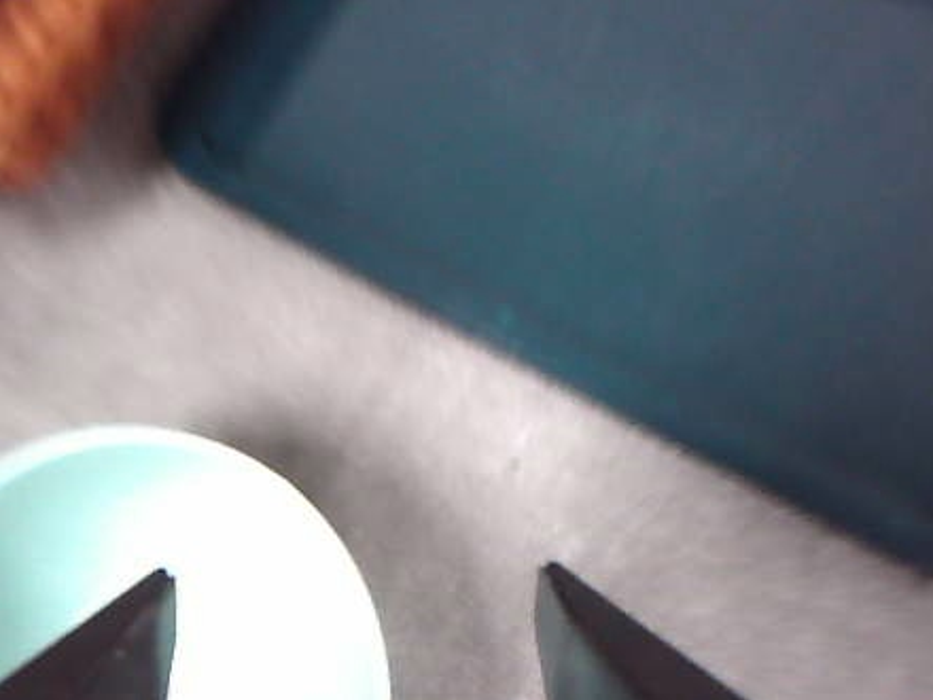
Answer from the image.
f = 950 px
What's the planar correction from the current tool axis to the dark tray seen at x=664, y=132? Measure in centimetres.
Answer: 8.8 right and 3.6 up
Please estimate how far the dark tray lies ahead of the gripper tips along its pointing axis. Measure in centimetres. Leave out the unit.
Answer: 17.5
